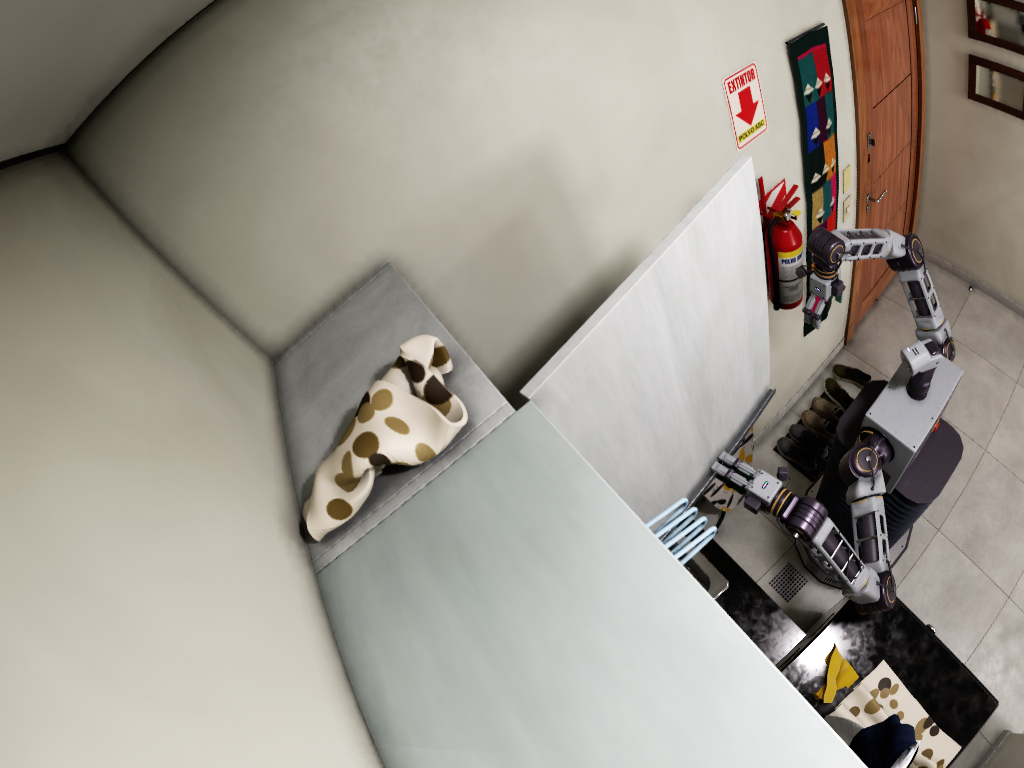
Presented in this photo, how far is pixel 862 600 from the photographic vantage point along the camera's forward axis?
82.2 cm

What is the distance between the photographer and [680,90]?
0.961 meters

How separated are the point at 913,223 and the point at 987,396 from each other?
1.255m

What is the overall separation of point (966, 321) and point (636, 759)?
3449 mm

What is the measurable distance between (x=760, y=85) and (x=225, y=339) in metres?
1.519

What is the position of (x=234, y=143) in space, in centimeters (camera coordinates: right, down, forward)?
(-46.2, -40.0, 61.3)

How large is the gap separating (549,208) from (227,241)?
66.8 cm

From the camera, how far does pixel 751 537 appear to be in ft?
6.922

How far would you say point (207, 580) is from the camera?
32.8 centimetres

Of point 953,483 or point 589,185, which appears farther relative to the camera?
point 953,483

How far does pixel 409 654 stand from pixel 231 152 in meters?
0.778

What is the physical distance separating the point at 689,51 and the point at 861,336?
2.375m

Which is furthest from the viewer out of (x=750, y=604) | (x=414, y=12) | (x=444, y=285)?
(x=750, y=604)

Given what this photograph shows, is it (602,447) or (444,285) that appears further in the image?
(444,285)

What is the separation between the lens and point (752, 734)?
9.11 inches

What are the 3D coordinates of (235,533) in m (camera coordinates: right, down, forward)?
(-0.288, 0.156, 0.413)

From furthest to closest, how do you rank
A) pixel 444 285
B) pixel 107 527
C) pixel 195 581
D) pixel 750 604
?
pixel 750 604, pixel 444 285, pixel 195 581, pixel 107 527

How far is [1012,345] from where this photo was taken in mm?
1750

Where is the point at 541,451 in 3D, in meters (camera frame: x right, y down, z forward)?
(0.029, 0.067, 0.458)

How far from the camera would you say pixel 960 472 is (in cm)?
165.7

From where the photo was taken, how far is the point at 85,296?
1.254 feet

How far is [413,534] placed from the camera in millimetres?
465

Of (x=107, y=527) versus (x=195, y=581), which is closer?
(x=107, y=527)
